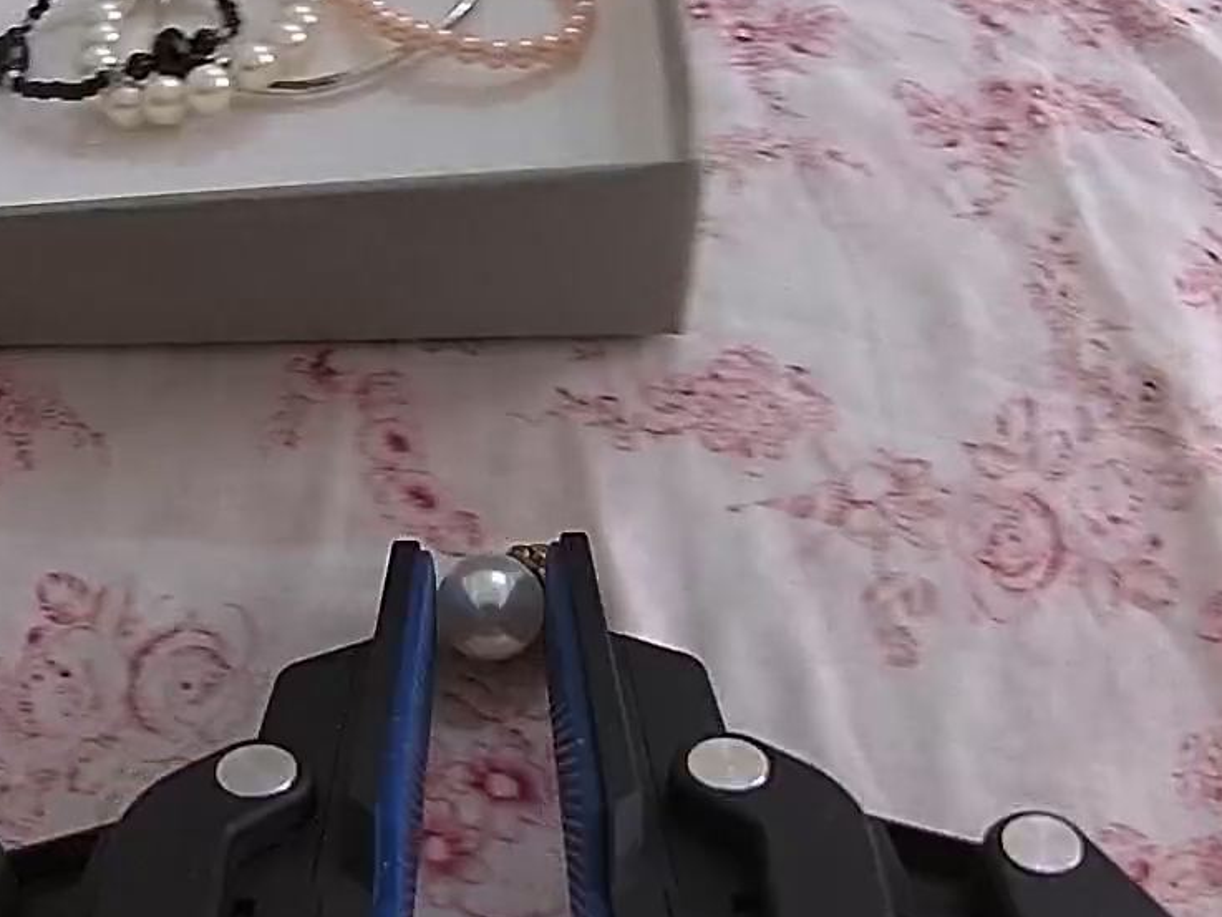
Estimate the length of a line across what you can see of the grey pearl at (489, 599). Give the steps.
Physical size: about 1.3 cm
Edges: (489, 554), (489, 660)
Apparent size = 660 - 554 = 106 px
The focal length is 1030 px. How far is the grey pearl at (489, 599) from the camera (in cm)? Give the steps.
Depth = focal length * physical size / apparent size = 1030 * 1.3 / 106 = 12.6 cm
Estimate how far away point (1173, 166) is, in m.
0.17
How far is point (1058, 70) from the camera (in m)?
0.19
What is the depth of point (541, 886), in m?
0.10
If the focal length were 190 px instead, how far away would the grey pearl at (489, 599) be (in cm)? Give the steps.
Depth = focal length * physical size / apparent size = 190 * 1.3 / 106 = 2.3 cm
